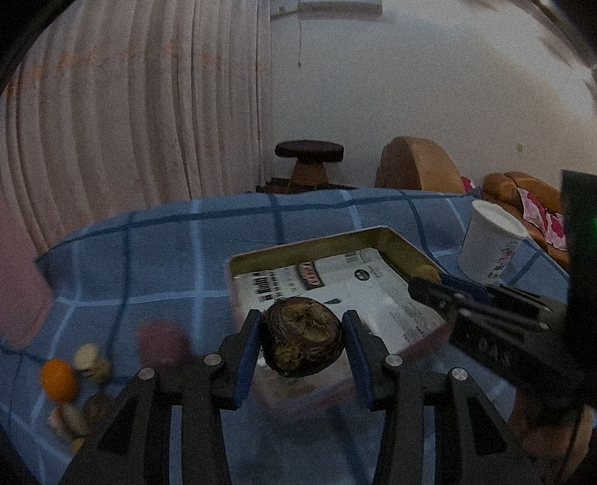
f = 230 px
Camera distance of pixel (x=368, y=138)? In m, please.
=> The depth is 2.08 meters.
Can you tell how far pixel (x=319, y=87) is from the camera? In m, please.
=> 1.86 meters from the camera.
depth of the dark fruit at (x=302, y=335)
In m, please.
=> Somewhere near 0.10 meters.
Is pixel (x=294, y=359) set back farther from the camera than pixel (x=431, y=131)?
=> No
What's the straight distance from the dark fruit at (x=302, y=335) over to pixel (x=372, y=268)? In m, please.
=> They're about 0.20 meters apart.
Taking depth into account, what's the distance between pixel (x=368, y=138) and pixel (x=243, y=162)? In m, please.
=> Just about 1.29 meters.
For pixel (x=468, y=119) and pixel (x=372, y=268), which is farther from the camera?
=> Pixel (x=468, y=119), by depth.
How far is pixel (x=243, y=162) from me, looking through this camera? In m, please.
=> I'd say 1.90 meters.
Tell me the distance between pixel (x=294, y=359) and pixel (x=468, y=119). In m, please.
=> They're about 2.73 meters apart.
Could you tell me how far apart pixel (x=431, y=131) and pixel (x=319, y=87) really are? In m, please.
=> 1.23 meters or so.
